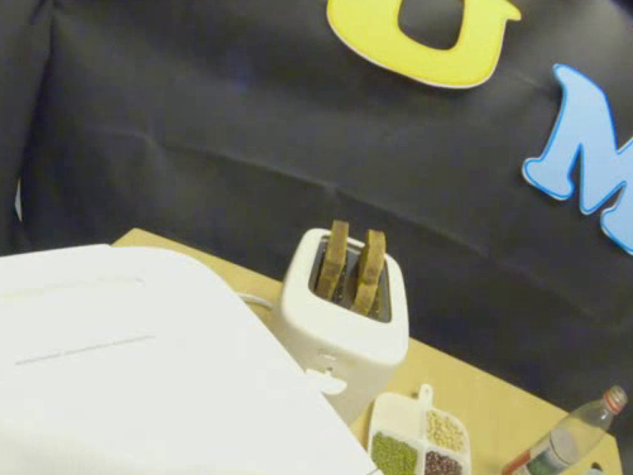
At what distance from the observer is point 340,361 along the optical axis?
367mm

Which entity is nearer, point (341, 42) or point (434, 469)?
point (434, 469)

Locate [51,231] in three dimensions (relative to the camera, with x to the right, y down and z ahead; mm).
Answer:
(-627, -43, 825)

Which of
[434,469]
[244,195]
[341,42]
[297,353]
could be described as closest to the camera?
[297,353]

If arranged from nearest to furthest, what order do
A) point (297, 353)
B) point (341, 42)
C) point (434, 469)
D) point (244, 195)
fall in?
point (297, 353), point (434, 469), point (341, 42), point (244, 195)

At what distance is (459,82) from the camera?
0.66 metres

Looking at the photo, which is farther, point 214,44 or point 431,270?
point 431,270

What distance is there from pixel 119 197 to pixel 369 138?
526mm

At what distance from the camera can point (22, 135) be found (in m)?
0.66

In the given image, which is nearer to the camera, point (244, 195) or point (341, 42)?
point (341, 42)

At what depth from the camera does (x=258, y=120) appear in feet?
2.34

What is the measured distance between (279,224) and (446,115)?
408mm

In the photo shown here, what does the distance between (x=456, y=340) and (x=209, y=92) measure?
752 millimetres

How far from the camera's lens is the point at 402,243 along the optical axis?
2.564 ft

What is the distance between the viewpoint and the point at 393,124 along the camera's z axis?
70.2 cm

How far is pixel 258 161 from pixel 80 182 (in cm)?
40.0

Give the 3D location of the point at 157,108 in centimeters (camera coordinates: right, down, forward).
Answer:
(-27.8, -29.8, 70.8)

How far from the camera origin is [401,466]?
1.425ft

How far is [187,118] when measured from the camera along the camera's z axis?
2.348ft

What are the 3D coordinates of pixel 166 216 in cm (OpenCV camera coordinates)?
(-30.5, -5.5, 79.6)

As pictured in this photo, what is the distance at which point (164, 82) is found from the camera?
688mm

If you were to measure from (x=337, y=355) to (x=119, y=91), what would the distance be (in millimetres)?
687

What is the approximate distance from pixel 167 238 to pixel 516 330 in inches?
31.65
